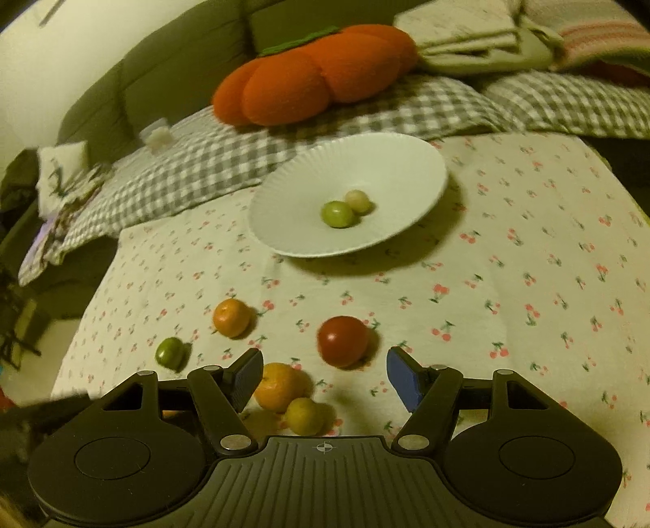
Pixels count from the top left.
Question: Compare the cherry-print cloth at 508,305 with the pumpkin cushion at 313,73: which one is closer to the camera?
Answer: The cherry-print cloth is nearer.

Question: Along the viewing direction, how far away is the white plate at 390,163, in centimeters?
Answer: 32.7 centimeters or so.

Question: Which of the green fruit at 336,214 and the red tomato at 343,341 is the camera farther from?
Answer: The green fruit, by depth.

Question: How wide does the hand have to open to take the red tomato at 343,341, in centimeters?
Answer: Around 3.8 centimeters, I'd say.

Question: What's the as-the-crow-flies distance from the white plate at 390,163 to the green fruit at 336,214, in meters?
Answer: The distance is about 0.102 meters.

